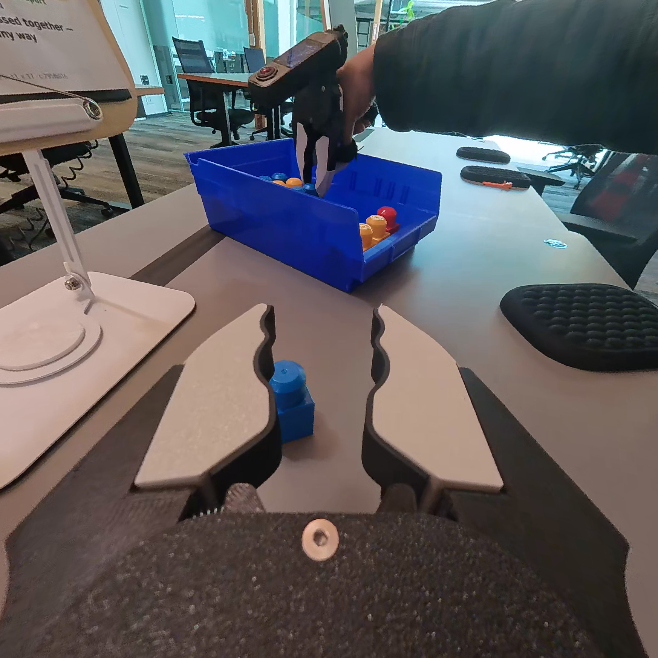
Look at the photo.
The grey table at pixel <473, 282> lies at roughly 40.4 cm from the camera.
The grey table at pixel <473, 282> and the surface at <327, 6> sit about 87.0 cm from each other.
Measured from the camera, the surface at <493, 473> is 6.4 cm away.
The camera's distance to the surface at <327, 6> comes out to 77.9 cm.
